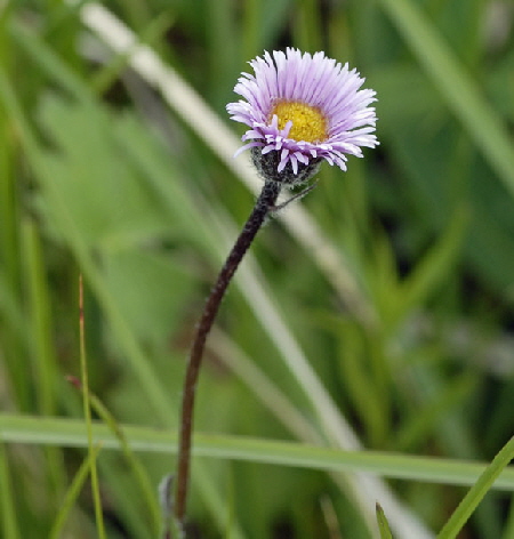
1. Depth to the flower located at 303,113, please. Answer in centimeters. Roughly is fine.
21
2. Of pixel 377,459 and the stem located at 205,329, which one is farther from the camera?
pixel 377,459
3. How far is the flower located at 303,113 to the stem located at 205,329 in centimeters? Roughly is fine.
4
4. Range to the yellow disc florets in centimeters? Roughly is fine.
21
